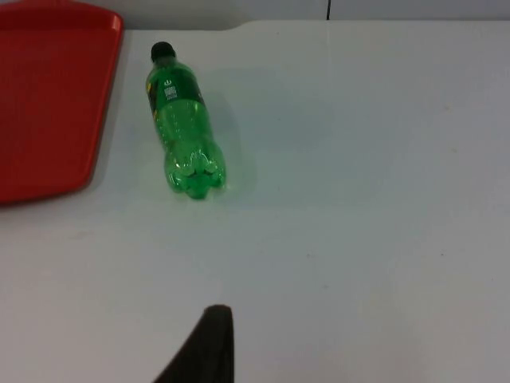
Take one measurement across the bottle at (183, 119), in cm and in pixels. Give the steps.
True size: about 5.7 cm
Edge pixels: (155, 125), (207, 114)
Size in pixels = sqrt((207 - 155)^2 + (125 - 114)^2) = 53 px
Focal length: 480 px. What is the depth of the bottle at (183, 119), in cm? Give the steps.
Distance = focal length * true size / size in pixels = 480 * 5.7 / 53 = 51.6 cm
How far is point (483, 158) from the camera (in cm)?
53.7
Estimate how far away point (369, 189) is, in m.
0.511
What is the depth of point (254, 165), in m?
0.535
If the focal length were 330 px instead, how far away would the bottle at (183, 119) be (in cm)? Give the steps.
Distance = focal length * true size / size in pixels = 330 * 5.7 / 53 = 35.5 cm
